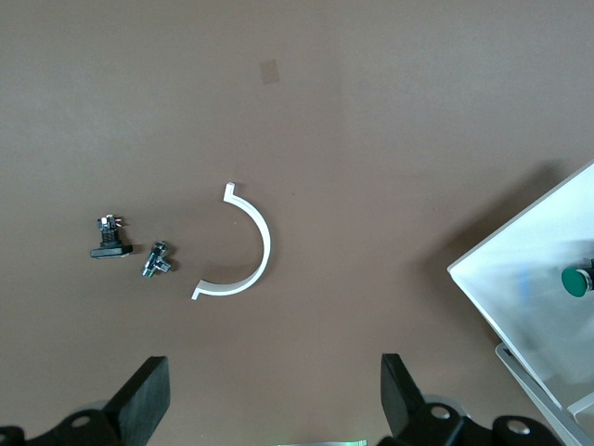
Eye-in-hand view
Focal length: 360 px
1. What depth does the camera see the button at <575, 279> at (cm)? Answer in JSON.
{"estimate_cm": 52.2}
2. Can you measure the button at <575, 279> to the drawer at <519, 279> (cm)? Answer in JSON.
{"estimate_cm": 7.3}
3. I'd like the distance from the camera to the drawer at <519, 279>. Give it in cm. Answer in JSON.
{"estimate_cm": 54.5}
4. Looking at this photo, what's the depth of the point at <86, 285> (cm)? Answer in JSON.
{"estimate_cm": 58.7}
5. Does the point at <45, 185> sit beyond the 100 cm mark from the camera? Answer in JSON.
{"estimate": false}
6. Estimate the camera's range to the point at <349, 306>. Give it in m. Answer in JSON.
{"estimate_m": 0.587}
